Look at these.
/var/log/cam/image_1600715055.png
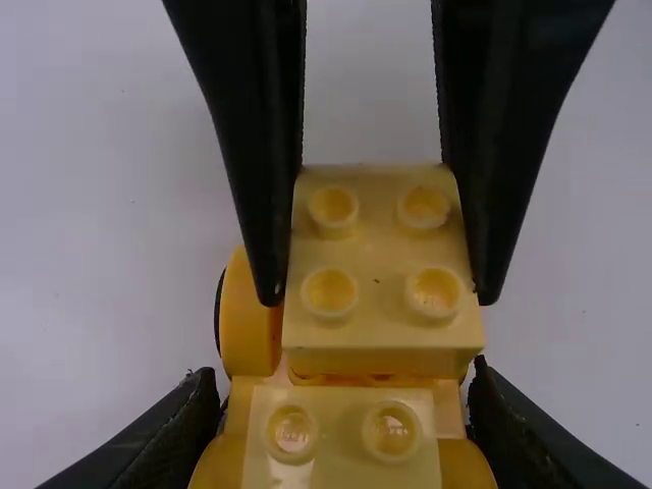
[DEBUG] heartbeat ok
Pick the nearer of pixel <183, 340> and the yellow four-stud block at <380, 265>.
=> yellow four-stud block at <380, 265>
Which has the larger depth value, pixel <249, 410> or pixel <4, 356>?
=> pixel <4, 356>
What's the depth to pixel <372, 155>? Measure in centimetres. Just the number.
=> 15.1
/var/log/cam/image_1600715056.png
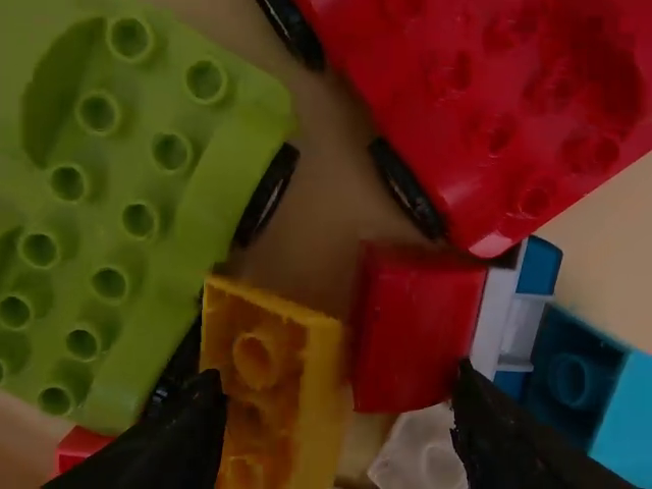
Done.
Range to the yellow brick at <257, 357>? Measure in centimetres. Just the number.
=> 8.8
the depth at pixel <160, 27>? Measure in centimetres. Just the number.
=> 8.3
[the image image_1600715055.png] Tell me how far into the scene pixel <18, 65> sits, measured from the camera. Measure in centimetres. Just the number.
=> 18.7
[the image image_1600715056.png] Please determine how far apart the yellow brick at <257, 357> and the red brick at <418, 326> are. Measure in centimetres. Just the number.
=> 3.6
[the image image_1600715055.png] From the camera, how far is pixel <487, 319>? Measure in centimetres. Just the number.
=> 11.6
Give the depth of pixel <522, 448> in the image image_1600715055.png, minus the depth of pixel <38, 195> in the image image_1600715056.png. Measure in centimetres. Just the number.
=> -2.3
